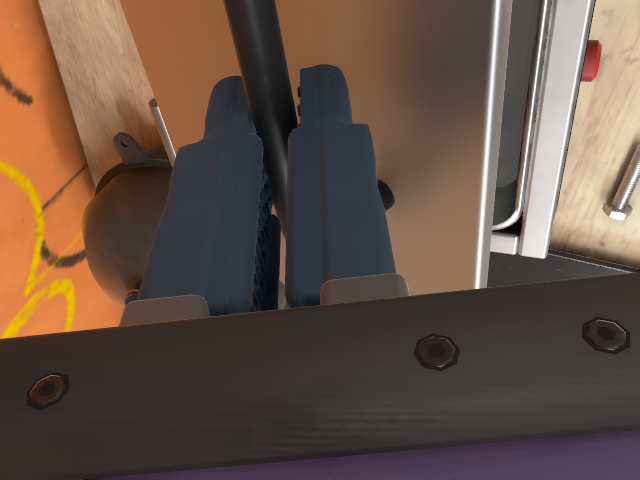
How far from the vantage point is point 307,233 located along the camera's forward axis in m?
0.10

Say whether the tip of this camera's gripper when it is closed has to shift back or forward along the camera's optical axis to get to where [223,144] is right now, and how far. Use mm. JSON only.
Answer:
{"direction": "back", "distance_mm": 33}

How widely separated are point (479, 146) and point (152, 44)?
15.6 centimetres

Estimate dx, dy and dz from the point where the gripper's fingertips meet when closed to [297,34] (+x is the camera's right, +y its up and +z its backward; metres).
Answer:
(0.003, 0.026, -0.011)

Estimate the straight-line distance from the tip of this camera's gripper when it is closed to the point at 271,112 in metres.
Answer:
0.03

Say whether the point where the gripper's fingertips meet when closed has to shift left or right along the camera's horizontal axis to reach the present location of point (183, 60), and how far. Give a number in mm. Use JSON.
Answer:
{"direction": "left", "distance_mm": 43}

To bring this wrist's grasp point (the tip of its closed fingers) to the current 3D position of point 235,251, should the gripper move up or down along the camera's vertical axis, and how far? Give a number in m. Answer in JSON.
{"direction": "down", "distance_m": 0.033}

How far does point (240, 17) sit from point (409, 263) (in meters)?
0.10

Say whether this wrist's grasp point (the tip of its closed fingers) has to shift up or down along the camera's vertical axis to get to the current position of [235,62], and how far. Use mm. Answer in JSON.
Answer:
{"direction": "up", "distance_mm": 28}

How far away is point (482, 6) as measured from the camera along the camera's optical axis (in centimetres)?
11.3

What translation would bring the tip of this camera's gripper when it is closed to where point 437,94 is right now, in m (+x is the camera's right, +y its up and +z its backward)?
(0.036, 0.003, 0.015)

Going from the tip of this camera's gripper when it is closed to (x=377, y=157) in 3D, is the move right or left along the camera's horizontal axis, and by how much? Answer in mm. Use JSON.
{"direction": "right", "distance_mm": 25}

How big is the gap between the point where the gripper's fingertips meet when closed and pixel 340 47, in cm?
2.4

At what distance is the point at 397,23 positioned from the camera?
13.2cm

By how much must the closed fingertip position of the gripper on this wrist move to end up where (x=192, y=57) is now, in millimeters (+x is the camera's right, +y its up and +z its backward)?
(-38, 37, -65)

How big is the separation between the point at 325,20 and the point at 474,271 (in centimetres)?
7.8

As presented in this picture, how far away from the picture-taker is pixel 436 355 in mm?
62

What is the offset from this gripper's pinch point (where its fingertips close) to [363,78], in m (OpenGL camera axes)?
(0.020, 0.011, -0.001)

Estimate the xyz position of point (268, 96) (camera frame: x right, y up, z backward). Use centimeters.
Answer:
(-1.1, 3.0, -12.2)

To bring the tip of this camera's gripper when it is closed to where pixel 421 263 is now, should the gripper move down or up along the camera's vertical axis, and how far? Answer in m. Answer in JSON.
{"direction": "down", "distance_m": 0.038}
